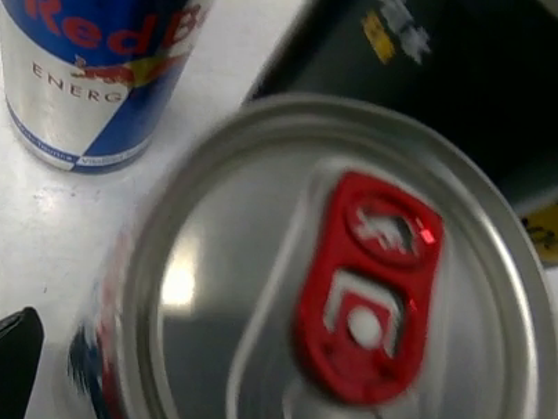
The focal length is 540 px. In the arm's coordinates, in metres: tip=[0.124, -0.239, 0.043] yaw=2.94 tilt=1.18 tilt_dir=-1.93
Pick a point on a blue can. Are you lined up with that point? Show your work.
Blue can: at (104, 7)
Going straight down, the gripper lands at: (189, 327)
Gap right in the picture ≈ -0.035 m
Gap up in the picture ≈ 0.056 m
Picture right, in the arm's axes = (cos(yaw), sin(yaw)) = (cos(2.94), sin(2.94)) = (-0.980, 0.200)
Picture up, in the arm's axes = (-sin(yaw), cos(yaw)) = (-0.200, -0.980)
Move = gap right * picture right + gap up * picture up = -0.035 * (-0.980, 0.200) + 0.056 * (-0.200, -0.980) = (0.023, -0.062) m
New position = tip + move = (0.124, -0.239) + (0.023, -0.062) = (0.147, -0.301) m
Length of the move = sqrt(0.023^2 + (-0.062)^2) = 0.066 m
Lined up (within 0.02 m)? 0.066 >= 0.02, so no
